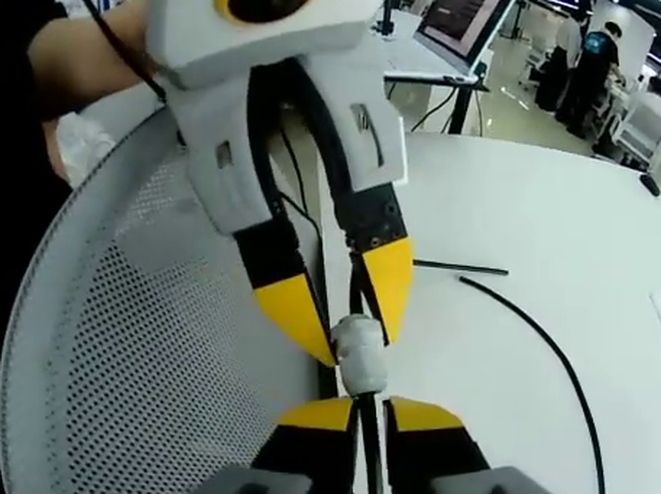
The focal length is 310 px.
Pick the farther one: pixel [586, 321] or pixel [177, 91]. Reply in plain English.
Of pixel [586, 321] and pixel [177, 91], the one farther from the camera is pixel [586, 321].
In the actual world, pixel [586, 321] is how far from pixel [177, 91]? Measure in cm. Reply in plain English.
The straight-line distance between pixel [586, 321] and pixel [177, 91] is 48.3cm.
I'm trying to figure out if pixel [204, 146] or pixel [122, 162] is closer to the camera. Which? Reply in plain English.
Looking at pixel [204, 146] and pixel [122, 162], what sits nearer the lens is pixel [204, 146].
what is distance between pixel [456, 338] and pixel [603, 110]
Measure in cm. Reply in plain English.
A string stretched from pixel [456, 338] to pixel [603, 110] would measure 390.9cm.
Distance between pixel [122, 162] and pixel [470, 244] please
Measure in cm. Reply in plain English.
From pixel [122, 162] to pixel [470, 244] it is 40.6cm.
